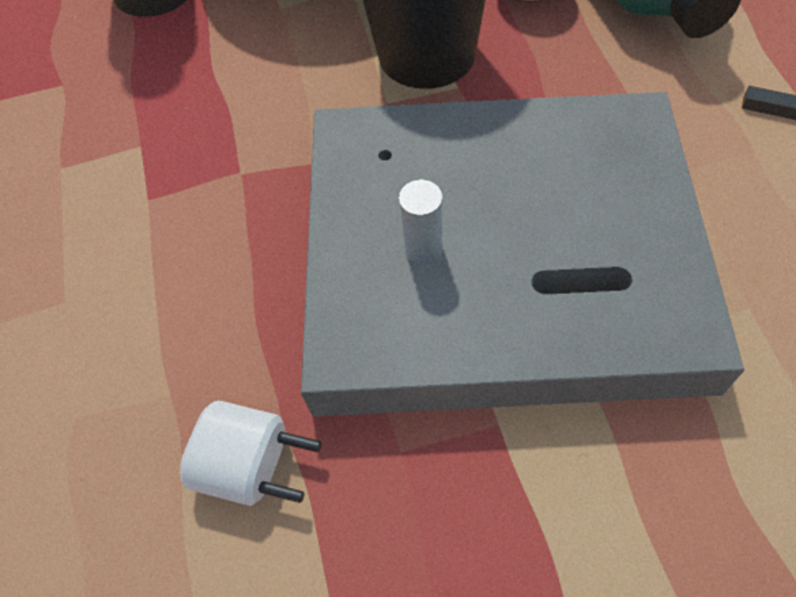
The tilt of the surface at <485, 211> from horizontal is 0°.
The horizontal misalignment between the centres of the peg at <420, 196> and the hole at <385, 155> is 0.052 meters.
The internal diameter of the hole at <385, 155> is 0.006 meters.
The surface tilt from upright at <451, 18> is 7°.
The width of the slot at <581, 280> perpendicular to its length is 0.011 meters.
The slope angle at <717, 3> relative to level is 90°.
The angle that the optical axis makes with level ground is 60°.
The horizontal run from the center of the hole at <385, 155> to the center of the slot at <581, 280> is 0.102 meters.
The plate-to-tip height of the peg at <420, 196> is 0.034 meters.
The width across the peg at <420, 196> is 0.015 meters.
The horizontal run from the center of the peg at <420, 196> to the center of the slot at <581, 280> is 0.064 meters.
